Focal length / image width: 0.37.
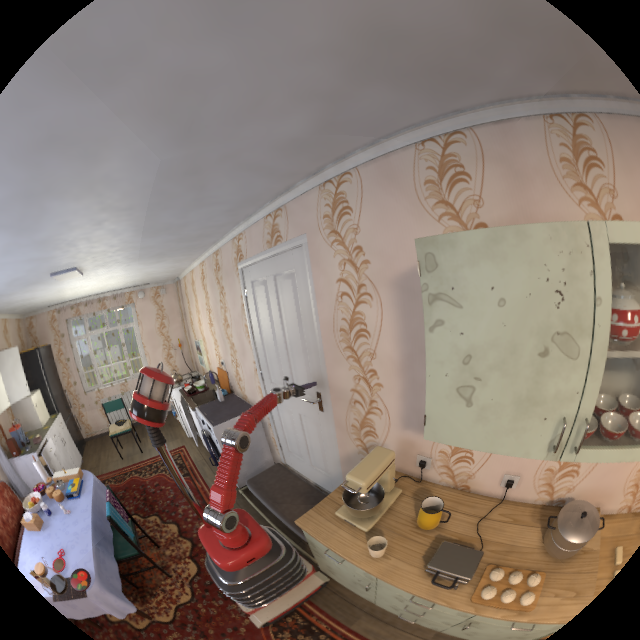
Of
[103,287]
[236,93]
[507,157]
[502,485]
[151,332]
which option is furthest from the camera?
[151,332]

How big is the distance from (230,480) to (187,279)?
326.0 centimetres

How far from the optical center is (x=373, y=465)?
86.3 cm

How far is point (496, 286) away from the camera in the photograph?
0.422 metres

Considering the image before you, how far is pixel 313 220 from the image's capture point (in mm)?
1183

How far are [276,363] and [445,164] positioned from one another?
1662mm

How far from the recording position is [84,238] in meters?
0.889

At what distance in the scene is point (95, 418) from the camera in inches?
104.10

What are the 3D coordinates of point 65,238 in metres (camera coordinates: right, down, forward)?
(-1.523, -0.488, 0.750)

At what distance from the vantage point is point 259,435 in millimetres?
2175

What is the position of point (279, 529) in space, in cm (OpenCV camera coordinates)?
(-34.2, 177.1, 141.9)

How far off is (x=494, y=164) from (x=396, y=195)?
1.385 ft

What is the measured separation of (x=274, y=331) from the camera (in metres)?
1.719

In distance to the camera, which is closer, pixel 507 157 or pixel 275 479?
pixel 507 157

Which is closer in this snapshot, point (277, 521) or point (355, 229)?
point (355, 229)

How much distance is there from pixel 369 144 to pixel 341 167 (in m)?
0.194

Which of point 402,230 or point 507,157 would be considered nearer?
point 507,157

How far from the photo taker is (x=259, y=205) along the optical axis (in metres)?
1.389

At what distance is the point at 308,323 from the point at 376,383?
54.1 cm

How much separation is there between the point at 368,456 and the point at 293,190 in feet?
4.698

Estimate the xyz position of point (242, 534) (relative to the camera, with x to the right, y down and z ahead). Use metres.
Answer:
(-0.355, 0.982, 0.721)

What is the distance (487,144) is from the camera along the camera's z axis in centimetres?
51.4

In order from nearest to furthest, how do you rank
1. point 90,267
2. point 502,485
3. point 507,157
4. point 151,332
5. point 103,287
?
point 507,157 → point 502,485 → point 90,267 → point 103,287 → point 151,332
